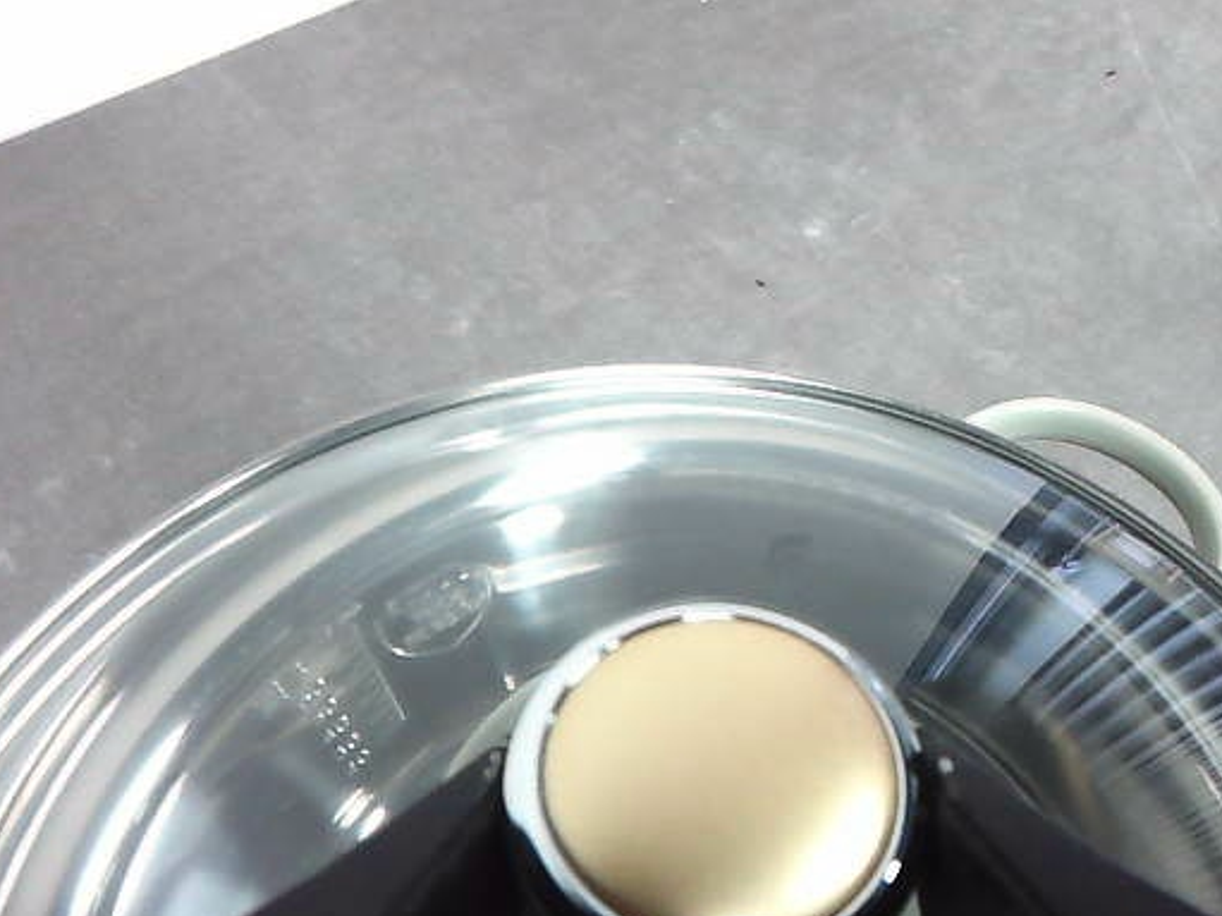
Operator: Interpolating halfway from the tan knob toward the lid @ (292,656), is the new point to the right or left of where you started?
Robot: Left.
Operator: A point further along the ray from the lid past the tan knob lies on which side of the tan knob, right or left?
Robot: Right.
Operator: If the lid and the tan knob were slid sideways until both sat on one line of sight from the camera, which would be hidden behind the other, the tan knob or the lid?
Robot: The lid.
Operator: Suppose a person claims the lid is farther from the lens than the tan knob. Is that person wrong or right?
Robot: Right.
